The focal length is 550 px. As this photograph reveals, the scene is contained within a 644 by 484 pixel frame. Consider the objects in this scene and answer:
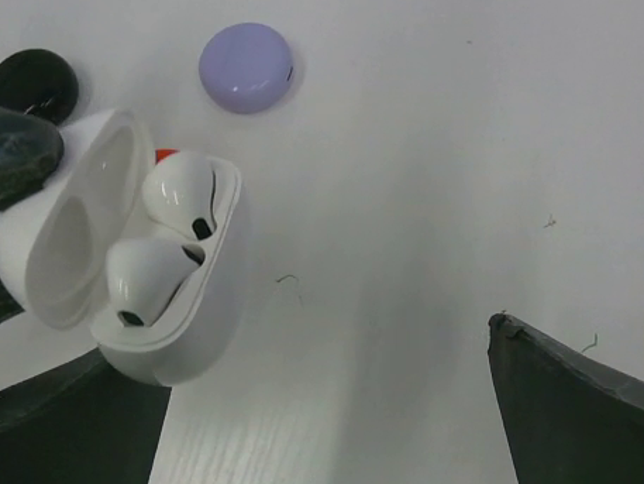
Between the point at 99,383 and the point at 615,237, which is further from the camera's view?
the point at 615,237

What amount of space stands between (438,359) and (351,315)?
0.04 meters

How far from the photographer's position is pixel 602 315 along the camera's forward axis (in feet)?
0.76

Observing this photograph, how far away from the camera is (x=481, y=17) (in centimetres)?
29.3

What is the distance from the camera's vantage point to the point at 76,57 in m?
0.33

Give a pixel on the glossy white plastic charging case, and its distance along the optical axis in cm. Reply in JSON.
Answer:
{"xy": [214, 311], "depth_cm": 10.1}

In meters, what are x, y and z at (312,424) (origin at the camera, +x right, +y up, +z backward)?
(-0.004, -0.078, -0.234)

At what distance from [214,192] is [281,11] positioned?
239 mm

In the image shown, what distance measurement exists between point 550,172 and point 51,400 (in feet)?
0.77

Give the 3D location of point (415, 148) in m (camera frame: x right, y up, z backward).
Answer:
(0.046, 0.046, -0.272)

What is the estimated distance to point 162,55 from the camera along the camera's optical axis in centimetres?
31.7

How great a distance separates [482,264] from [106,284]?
0.601 ft

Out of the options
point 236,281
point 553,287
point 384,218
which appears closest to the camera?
point 236,281

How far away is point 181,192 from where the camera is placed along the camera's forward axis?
0.336ft

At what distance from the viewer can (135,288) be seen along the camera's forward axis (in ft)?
0.30

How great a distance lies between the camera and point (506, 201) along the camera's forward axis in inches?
10.05

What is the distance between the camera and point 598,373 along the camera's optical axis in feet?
0.32

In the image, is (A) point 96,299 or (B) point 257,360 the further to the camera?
(B) point 257,360
